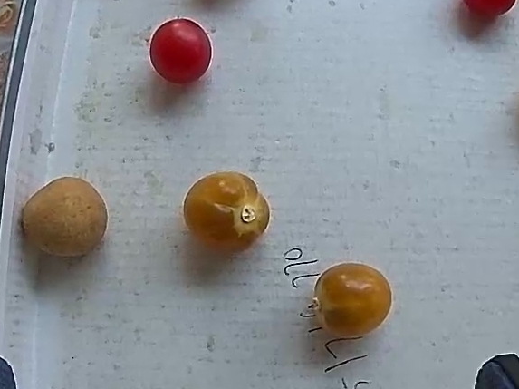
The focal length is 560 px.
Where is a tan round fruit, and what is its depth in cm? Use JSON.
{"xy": [64, 220], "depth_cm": 15.5}
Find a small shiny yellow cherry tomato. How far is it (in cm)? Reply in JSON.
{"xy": [225, 212], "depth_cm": 15.2}
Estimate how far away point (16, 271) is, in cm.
15.7
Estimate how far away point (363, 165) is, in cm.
17.3
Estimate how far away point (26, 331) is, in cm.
16.3
